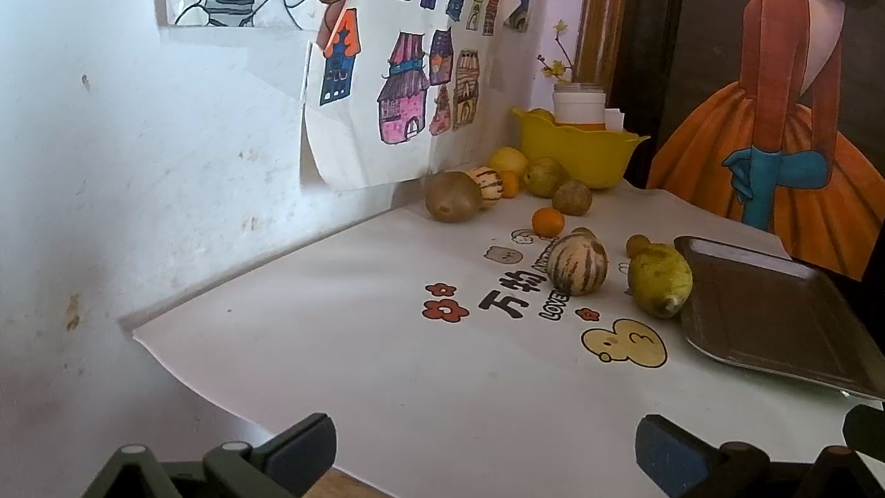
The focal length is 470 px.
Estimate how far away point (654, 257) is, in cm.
34.2
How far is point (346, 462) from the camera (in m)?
0.188
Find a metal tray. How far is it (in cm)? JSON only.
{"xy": [761, 312], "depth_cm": 39.7}
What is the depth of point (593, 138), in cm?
62.3
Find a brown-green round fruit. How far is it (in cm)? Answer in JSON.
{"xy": [451, 192], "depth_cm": 45.9}
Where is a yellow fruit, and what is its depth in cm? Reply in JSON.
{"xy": [659, 272], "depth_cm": 33.4}
